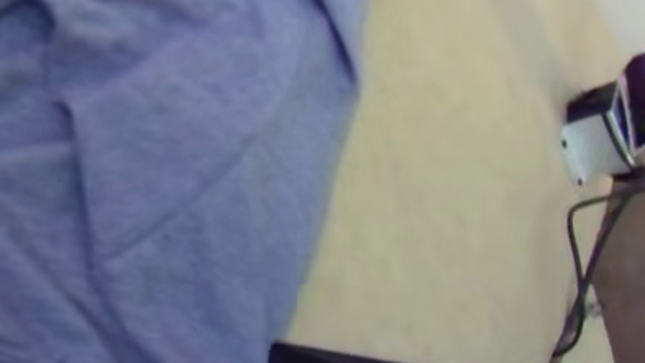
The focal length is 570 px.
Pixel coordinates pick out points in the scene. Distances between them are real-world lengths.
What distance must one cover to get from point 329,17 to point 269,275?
0.442 feet

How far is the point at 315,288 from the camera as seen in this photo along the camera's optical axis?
0.273 m

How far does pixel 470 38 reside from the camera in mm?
417

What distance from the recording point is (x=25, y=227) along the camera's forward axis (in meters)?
0.186

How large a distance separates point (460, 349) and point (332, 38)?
19.7 centimetres

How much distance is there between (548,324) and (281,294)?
27.7 centimetres

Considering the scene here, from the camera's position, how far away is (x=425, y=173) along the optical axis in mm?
344

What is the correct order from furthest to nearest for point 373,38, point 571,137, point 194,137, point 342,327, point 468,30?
point 571,137 > point 468,30 > point 373,38 > point 342,327 > point 194,137

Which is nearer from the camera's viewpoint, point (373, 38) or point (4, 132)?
point (4, 132)

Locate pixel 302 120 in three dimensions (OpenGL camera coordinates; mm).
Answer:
(-9, 28, -261)

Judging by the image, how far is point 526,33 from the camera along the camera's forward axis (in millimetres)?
487

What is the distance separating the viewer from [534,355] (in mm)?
399

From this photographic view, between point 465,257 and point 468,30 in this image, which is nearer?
point 465,257

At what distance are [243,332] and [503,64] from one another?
1.060 feet

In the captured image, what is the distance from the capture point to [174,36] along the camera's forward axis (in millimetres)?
236

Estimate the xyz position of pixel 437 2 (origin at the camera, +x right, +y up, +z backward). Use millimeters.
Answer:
(92, 127, -399)

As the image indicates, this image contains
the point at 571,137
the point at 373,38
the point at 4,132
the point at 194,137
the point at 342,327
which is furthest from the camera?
the point at 571,137

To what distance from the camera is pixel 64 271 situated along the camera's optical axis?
0.195m

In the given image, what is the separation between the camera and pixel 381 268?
11.98 inches

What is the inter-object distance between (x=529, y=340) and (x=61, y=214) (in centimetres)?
34.2

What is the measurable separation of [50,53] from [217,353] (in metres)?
0.138

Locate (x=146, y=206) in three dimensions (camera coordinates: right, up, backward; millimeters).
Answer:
(-66, -9, -207)
